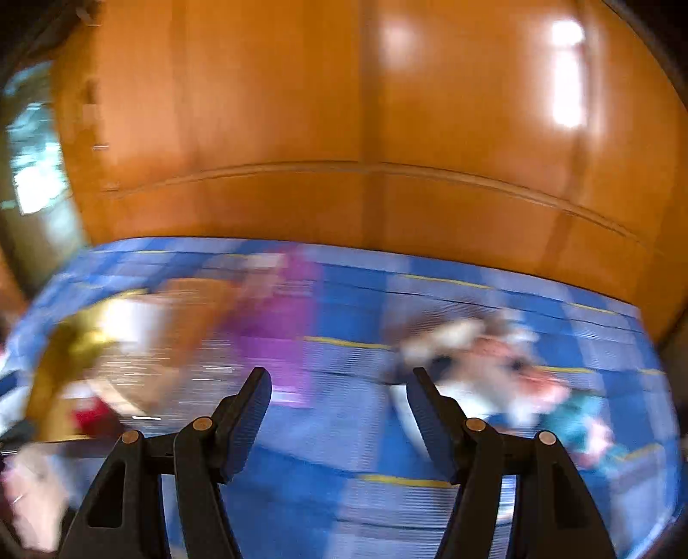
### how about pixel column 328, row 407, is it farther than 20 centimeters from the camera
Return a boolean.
True

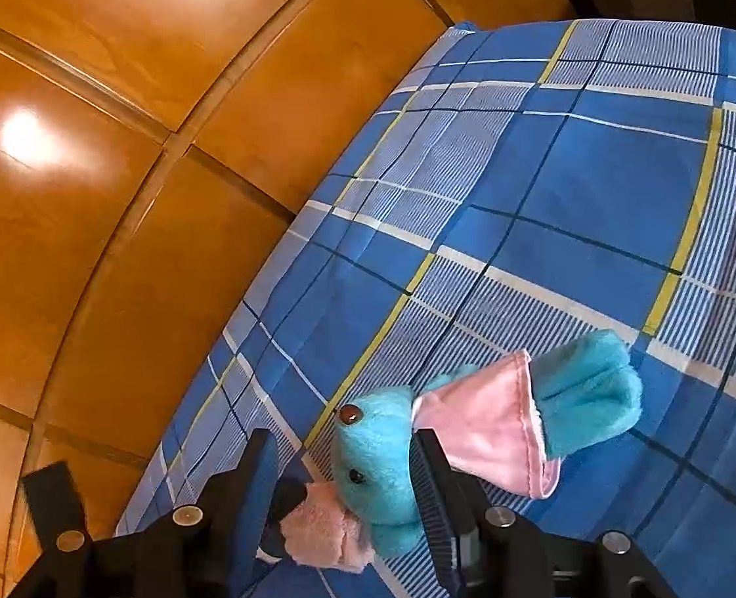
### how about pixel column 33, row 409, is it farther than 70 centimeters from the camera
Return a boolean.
False

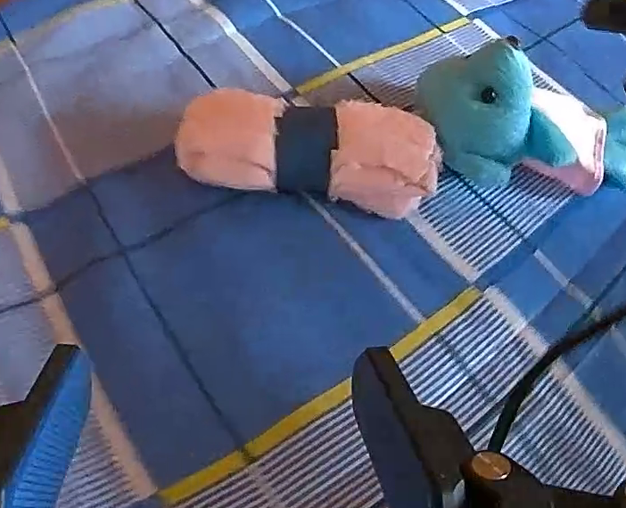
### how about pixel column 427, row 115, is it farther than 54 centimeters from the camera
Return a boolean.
False

